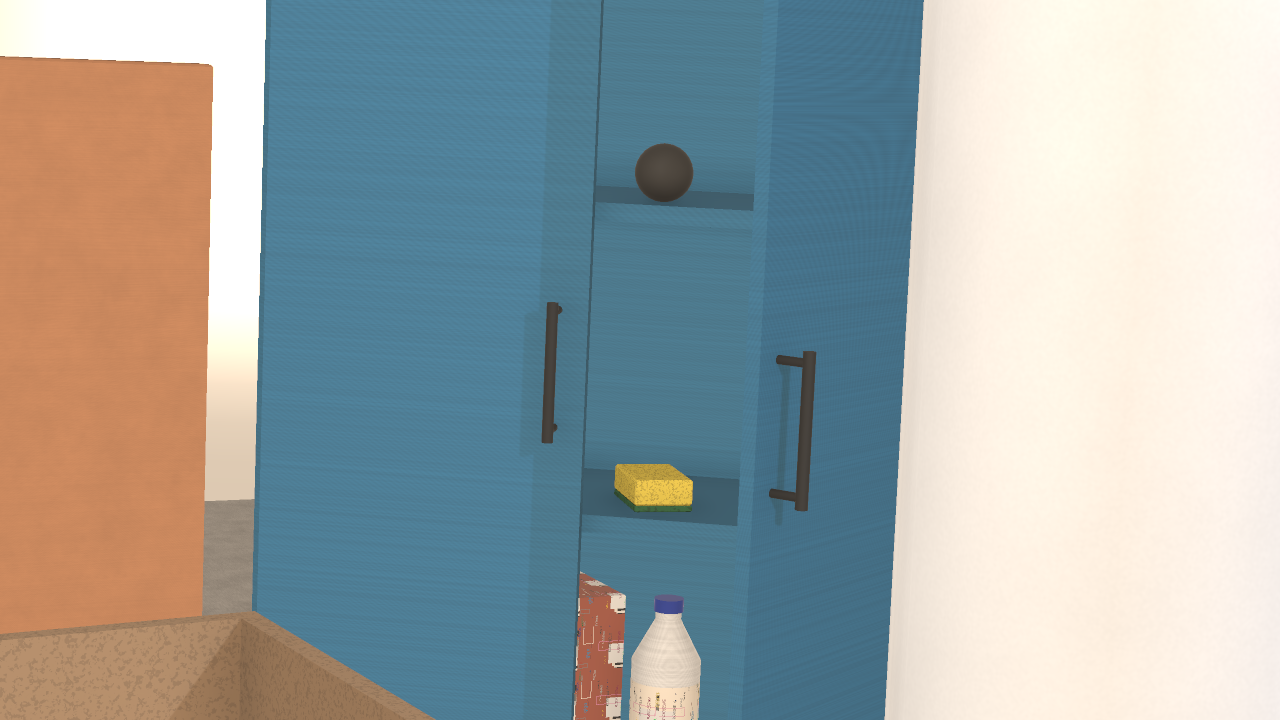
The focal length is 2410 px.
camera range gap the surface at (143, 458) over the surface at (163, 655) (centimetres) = 309.3
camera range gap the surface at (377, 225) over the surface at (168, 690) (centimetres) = 139.0
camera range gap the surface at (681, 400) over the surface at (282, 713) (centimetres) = 165.3
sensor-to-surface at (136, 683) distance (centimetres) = 92.4
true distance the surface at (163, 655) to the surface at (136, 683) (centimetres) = 1.5
